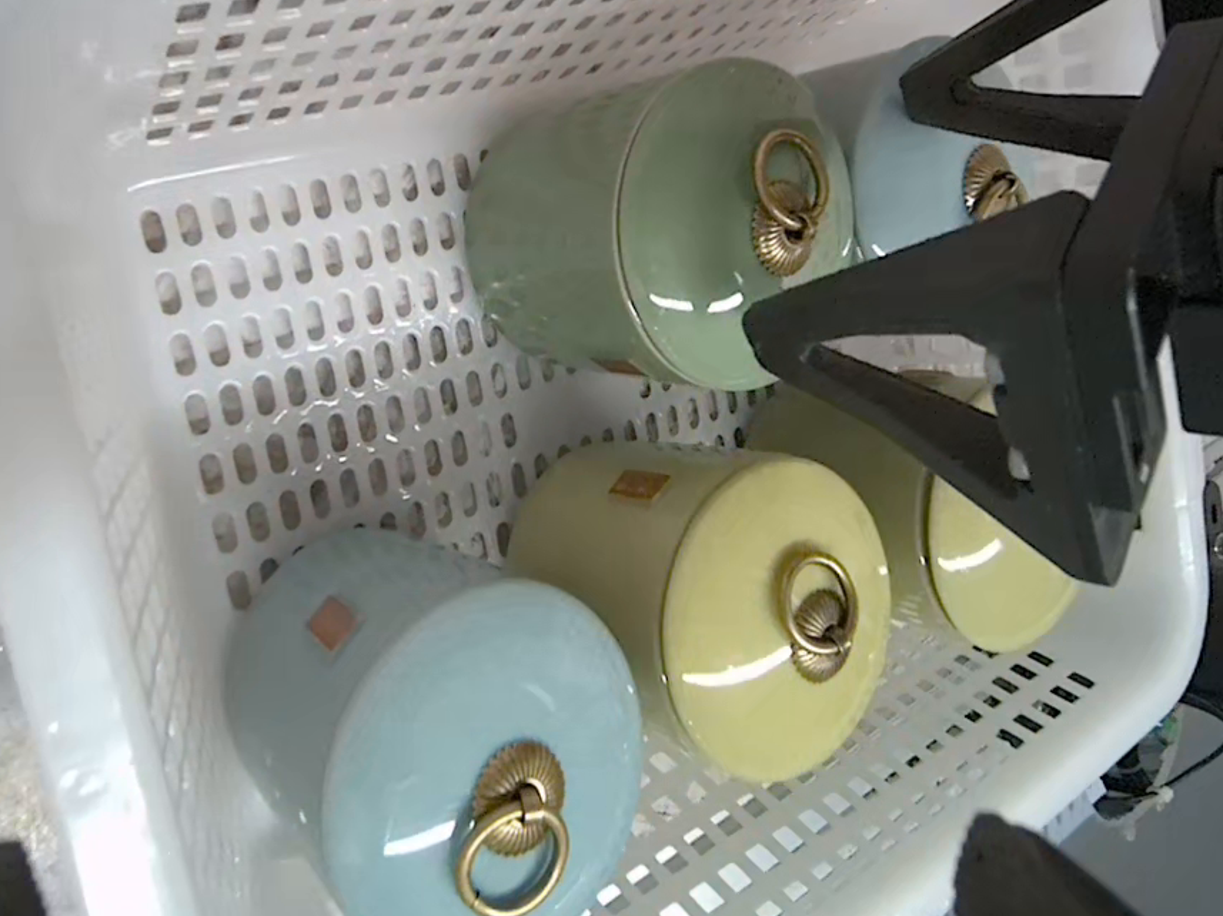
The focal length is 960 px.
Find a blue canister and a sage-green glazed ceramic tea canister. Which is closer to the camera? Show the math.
Blue canister: pixel (434, 699), depth ≈ 19.5 cm
Sage-green glazed ceramic tea canister: pixel (662, 200), depth ≈ 22.7 cm
Depths: 19.5 < 22.7
Closer to the camera: blue canister
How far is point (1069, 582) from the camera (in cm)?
30.7
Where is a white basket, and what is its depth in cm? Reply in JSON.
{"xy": [224, 50], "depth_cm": 19.6}
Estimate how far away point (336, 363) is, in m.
0.278
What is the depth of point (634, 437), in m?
0.335
